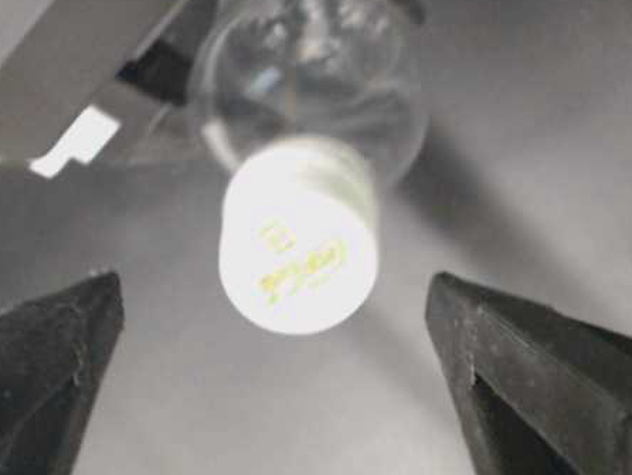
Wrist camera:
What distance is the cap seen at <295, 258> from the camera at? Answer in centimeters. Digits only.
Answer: 18.2
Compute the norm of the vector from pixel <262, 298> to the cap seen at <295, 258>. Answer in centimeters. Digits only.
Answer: 1.1
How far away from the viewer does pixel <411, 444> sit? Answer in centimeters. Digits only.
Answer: 46.3
